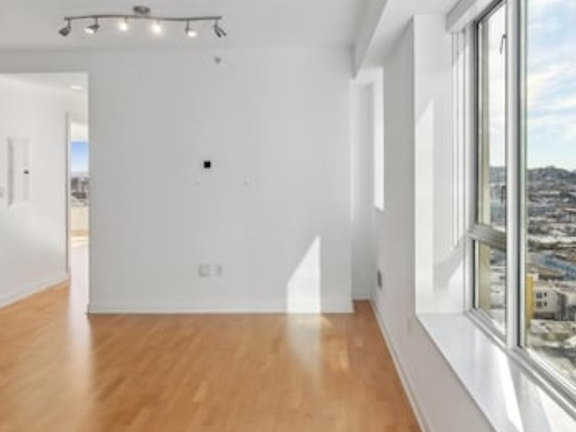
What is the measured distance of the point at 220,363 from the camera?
4.06 metres

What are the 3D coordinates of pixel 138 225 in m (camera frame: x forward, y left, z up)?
(5.46, 1.54, -0.08)

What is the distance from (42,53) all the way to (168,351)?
3383 mm

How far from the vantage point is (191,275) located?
5.46 m

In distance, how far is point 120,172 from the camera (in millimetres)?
5438

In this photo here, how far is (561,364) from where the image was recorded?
6.41 feet

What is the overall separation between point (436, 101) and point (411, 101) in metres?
0.17

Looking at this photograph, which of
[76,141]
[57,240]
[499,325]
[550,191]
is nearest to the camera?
[550,191]

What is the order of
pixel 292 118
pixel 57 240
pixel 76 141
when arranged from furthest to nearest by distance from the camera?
pixel 76 141, pixel 57 240, pixel 292 118

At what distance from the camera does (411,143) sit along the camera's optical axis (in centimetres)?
305

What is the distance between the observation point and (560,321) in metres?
1.96

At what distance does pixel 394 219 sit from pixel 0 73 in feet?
14.4

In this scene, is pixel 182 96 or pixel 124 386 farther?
pixel 182 96

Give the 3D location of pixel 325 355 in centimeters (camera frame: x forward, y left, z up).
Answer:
(415, -30, -107)

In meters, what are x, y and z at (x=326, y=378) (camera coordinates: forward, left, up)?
(3.71, -0.28, -1.11)

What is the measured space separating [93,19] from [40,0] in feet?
1.71

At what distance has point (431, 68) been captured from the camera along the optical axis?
2940 millimetres

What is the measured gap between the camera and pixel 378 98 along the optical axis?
5257mm

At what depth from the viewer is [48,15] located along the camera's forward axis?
4167 mm

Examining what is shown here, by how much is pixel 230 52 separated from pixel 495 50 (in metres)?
3.29

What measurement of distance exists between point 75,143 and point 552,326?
1135cm

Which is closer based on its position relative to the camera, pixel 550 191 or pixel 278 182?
pixel 550 191
